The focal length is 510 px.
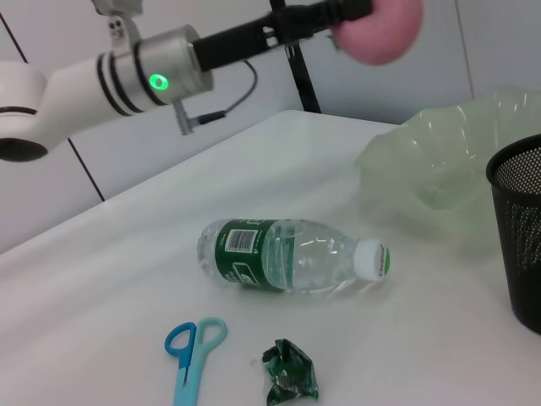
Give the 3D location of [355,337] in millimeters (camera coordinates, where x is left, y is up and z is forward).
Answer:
(-57, -97, 372)

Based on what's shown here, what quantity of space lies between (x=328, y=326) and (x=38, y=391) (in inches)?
10.12

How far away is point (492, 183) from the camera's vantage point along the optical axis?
0.30 m

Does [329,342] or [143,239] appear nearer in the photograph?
[329,342]

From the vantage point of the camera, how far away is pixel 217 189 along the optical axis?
2.338 ft

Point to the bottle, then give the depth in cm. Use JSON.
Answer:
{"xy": [292, 257], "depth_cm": 41.1}

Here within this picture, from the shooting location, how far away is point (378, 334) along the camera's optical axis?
14.45 inches

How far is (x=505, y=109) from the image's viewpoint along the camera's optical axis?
514mm

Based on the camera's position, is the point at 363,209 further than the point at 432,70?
No

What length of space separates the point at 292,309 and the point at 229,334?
5.6 cm

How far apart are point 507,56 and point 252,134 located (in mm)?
449

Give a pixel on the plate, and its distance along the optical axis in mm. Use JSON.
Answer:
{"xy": [397, 157], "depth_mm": 523}

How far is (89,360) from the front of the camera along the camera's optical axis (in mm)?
456

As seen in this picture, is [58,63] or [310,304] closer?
[310,304]

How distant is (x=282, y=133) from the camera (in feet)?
2.74

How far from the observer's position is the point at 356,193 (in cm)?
56.6

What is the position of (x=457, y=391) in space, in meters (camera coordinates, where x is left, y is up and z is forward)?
(-0.107, -0.111, 0.305)

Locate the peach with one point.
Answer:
(380, 30)

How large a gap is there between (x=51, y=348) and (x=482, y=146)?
1.540 feet

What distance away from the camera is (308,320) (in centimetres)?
40.4
